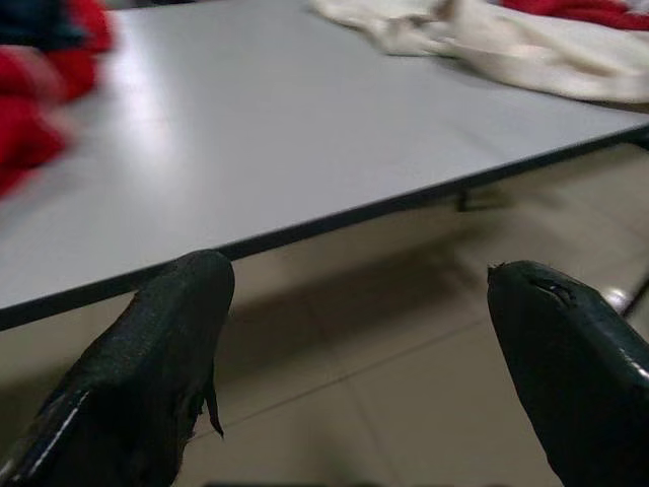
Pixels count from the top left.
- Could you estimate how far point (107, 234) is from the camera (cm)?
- Roughly 24.1 cm.
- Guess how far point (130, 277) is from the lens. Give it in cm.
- Roughly 22.2 cm.
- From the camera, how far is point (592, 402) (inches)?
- Roughly 2.5 in.
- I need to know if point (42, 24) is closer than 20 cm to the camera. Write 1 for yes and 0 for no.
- 0
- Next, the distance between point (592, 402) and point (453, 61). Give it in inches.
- Roughly 20.2 in.
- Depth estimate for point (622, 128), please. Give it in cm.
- Roughly 37.1 cm.
